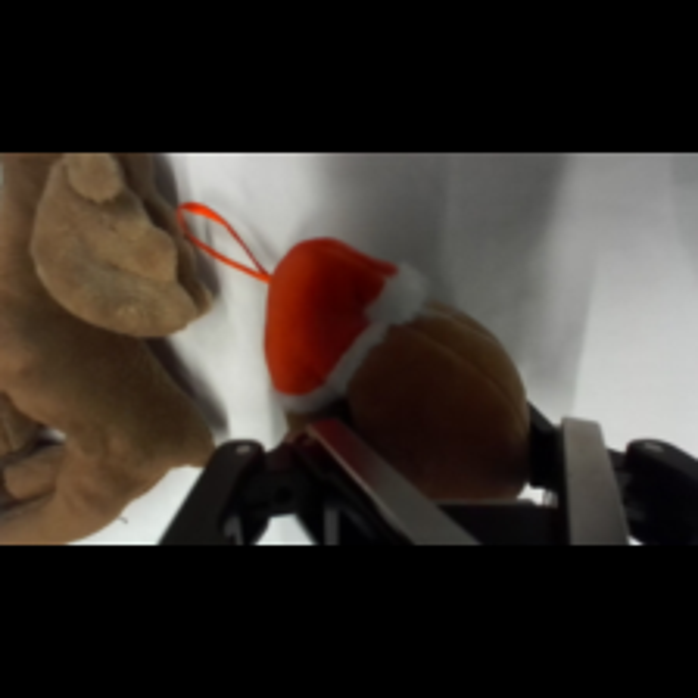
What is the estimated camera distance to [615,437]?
0.194m

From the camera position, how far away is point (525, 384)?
187mm

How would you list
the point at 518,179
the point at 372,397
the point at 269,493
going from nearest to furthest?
the point at 269,493
the point at 372,397
the point at 518,179

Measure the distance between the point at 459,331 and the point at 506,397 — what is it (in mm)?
26

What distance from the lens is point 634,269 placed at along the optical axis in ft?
0.558

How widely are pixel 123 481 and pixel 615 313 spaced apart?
0.230 metres

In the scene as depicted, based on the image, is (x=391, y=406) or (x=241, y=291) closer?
(x=391, y=406)

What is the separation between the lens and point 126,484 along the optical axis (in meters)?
0.156

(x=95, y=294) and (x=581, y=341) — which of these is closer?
(x=95, y=294)

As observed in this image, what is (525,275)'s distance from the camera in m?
0.172

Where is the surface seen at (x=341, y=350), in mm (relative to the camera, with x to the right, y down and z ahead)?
(-3, -1, 129)

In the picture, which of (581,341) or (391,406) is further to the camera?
(581,341)

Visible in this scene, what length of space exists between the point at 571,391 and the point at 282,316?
14.8 centimetres

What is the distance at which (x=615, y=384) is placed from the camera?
18.6 centimetres

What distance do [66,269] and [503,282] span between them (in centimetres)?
16.7

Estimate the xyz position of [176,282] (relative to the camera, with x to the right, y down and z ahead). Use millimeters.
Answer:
(-62, -26, 134)

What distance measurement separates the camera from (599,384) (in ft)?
0.612

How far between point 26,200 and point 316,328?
103mm

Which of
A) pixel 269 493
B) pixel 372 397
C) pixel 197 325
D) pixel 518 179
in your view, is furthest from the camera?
pixel 197 325

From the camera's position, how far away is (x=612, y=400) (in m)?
0.189

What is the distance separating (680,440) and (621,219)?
0.120 m

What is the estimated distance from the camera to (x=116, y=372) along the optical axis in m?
0.149

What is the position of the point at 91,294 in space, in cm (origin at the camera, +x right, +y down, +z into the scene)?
(-7.9, -1.8, 11.5)
